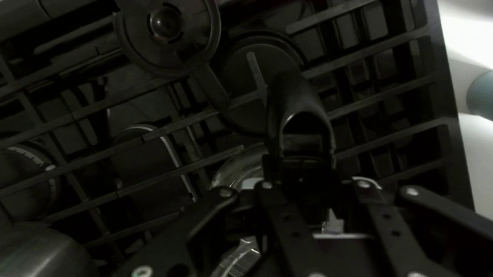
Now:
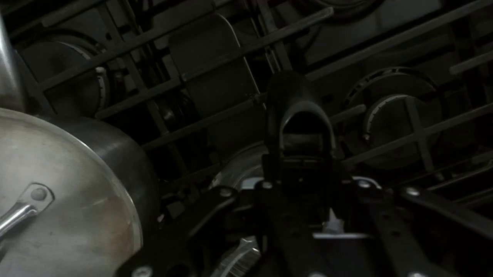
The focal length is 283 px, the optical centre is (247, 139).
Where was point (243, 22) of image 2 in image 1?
[176, 139]
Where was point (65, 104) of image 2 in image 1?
[18, 198]
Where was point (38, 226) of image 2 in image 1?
out of view
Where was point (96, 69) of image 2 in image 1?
[46, 169]
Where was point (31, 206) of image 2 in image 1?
out of view
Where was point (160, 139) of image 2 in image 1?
[100, 239]
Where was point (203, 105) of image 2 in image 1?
[142, 204]
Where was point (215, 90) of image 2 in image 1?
[152, 192]
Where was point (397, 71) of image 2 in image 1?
hidden
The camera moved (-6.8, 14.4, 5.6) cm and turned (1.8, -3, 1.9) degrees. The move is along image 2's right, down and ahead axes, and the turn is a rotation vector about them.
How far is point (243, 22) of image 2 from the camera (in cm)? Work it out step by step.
Match in image 1: (176, 139)
Lens distortion: small
Without the rotation = (176, 139) rotated by (-1.8, 3, -1.9) degrees = (192, 150)
Parallax in y = 150 - 22 = 128 px
Pixels from centre = 150 - 139 = 11 px
Depth = (focal length * move down - pixels from centre * move ahead) / parallax = (283 * 14.4 - 11 * 5.6) / 128 = (4075.2 - 61.6) / 128 = 4013.6 / 128 = 31.4 cm
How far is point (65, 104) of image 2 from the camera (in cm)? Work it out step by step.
Match in image 1: (18, 198)
Lens distortion: small
Without the rotation = (18, 198) rotated by (-1.8, 3, -1.9) degrees = (42, 212)
Parallax in y = 212 - 104 = 108 px
Pixels from centre = 212 - 139 = 73 px
Depth = (focal length * move down - pixels from centre * move ahead) / parallax = (283 * 14.4 - 73 * 5.6) / 108 = (4075.2 - 408.8) / 108 = 3666.4 / 108 = 33.9 cm
